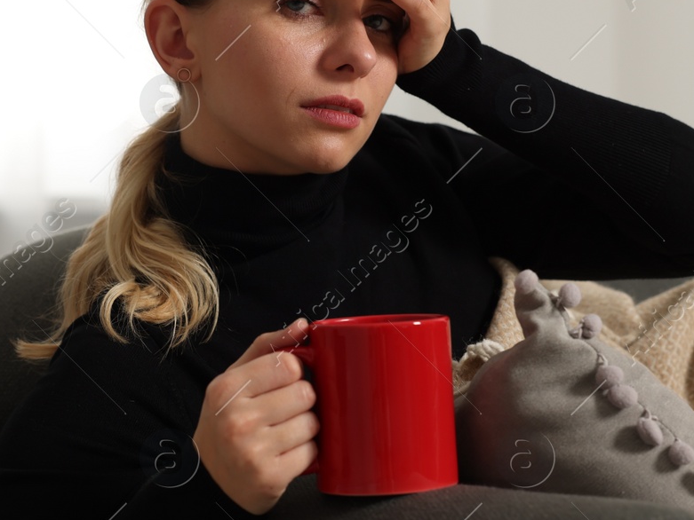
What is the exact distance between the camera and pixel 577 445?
757 millimetres

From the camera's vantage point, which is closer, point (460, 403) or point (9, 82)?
point (460, 403)

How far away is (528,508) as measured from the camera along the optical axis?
636 millimetres

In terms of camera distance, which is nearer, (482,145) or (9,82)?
(482,145)

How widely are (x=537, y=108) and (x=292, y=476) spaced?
0.52 metres

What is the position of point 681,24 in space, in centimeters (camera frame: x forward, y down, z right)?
(338, -71, 100)

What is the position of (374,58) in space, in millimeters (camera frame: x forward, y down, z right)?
(990, -177, 24)

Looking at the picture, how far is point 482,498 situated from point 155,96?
1.96 metres

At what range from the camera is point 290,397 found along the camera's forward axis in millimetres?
712

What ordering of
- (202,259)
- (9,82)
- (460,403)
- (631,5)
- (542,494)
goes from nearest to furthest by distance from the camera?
(542,494), (460,403), (202,259), (9,82), (631,5)

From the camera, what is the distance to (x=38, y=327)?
4.01 ft

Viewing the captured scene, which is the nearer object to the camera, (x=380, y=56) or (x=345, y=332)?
(x=345, y=332)

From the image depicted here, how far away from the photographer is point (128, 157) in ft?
3.79

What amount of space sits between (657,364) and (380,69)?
0.41m

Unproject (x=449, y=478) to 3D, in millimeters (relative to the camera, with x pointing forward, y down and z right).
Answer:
(730, 143, 67)

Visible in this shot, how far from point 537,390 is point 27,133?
2.13 meters

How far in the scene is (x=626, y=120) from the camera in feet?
3.70

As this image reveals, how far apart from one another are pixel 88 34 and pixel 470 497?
2.23 metres

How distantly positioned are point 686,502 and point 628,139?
46 centimetres

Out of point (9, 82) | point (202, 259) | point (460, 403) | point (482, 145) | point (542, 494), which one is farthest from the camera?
point (9, 82)

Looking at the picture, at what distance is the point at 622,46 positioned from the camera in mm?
3495

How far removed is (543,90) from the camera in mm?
1104

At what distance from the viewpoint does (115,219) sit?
41.9 inches
